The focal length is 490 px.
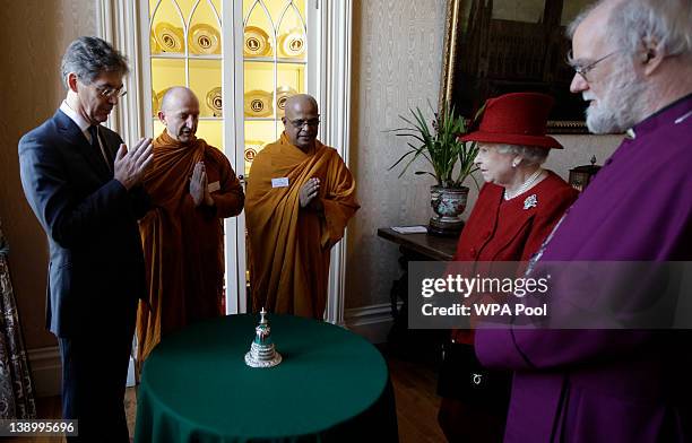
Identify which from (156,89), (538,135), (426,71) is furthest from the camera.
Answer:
(426,71)

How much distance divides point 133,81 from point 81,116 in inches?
40.8

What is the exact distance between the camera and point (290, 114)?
8.34ft

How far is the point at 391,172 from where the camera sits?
3.38 meters

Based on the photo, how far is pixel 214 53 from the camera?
2.92 meters

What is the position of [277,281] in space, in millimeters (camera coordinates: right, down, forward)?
(-367, 324, 2631)

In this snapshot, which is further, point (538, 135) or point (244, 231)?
point (244, 231)

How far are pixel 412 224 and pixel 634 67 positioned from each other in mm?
2607

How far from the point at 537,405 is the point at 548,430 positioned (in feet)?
0.18

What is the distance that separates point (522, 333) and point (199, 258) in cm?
174

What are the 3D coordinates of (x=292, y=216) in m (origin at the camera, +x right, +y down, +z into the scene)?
(-0.28, -0.03, 2.57)

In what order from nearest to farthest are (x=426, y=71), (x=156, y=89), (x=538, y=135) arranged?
(x=538, y=135) < (x=156, y=89) < (x=426, y=71)

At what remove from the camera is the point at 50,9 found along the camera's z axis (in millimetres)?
2420

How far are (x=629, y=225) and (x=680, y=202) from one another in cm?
8

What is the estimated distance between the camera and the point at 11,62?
2.40 metres

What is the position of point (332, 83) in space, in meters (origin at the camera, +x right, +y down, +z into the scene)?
(-0.08, -0.87, 3.10)

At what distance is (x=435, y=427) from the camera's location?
2545 mm

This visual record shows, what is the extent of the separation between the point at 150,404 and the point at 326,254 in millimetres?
1443

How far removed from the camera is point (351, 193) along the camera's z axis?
2686mm

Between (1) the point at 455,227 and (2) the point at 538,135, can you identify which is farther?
(1) the point at 455,227

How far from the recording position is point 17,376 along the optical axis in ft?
7.79

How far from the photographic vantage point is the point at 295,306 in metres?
2.61

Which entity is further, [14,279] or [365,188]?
[365,188]
